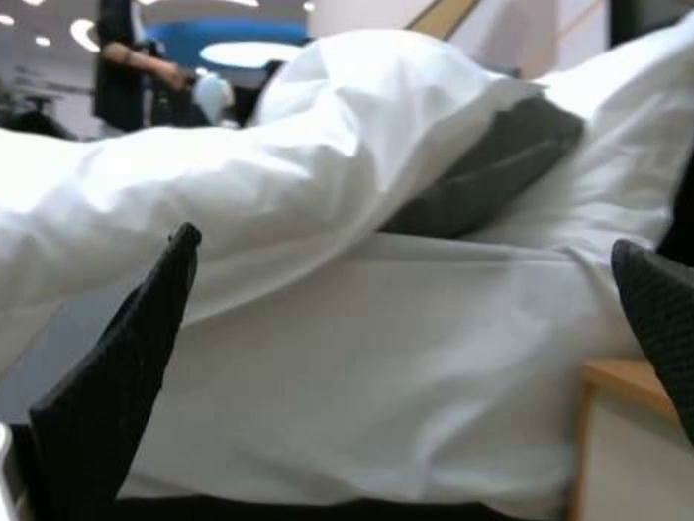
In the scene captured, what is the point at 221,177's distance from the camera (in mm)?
442

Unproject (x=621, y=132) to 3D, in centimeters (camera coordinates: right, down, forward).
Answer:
(39.3, -13.8, 66.7)

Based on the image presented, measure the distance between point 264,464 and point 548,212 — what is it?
0.465 m

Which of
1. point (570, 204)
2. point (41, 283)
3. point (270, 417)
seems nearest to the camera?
point (41, 283)

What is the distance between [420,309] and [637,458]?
9.76 inches

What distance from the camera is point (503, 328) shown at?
0.593 m

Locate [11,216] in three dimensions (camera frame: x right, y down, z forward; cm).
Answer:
(-27.2, -2.7, 40.0)

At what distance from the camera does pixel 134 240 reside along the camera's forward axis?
418mm

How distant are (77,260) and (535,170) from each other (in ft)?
1.886

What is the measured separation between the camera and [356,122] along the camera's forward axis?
536 mm

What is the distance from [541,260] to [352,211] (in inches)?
10.71

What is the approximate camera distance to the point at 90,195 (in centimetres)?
41.9

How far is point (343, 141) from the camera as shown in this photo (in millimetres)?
518

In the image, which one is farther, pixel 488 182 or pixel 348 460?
pixel 488 182

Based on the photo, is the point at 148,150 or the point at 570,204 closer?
the point at 148,150

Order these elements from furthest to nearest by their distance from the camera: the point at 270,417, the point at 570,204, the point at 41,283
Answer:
the point at 570,204
the point at 270,417
the point at 41,283

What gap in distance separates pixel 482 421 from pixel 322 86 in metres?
0.357

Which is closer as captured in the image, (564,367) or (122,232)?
(122,232)

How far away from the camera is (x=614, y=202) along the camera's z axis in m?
0.654

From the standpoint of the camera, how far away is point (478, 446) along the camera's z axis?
58.3 cm

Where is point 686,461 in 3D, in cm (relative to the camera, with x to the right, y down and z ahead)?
(30.7, 13.6, 41.6)

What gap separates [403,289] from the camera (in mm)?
551

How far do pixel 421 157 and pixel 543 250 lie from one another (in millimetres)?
201
